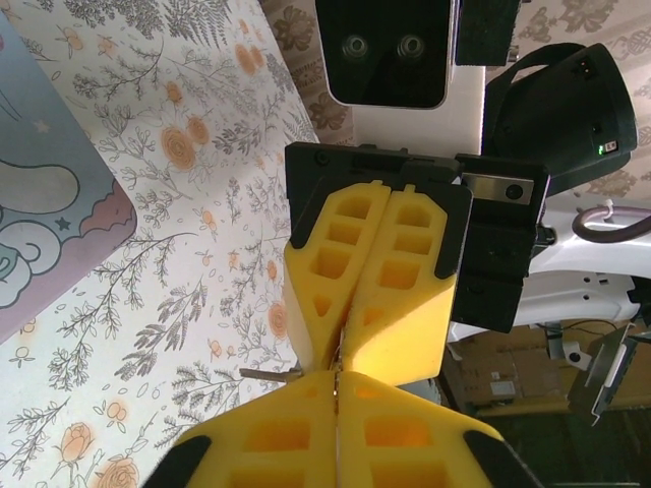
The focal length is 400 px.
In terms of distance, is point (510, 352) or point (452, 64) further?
point (510, 352)

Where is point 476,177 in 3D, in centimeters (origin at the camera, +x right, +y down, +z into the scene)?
(5.6, -2.6, 15.0)

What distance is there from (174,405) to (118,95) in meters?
0.236

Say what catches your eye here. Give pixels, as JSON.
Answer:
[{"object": "thin grey metal strip", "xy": [267, 375]}]

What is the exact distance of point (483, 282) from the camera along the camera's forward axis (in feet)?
0.511

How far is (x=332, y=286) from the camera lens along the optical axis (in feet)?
0.354

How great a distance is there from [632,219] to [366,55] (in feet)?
0.967

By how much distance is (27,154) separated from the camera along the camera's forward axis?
15.6cm

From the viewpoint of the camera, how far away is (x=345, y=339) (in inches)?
3.81

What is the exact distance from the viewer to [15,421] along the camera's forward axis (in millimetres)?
194

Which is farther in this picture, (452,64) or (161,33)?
(161,33)

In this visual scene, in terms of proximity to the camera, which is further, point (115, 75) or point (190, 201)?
point (190, 201)

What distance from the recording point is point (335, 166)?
0.156m

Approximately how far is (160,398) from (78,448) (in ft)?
0.195

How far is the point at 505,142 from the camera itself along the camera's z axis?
199 millimetres

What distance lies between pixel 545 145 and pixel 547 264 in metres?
0.141

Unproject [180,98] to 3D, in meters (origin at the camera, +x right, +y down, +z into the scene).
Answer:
(-0.139, -0.138, 0.370)

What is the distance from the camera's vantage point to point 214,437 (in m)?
0.064
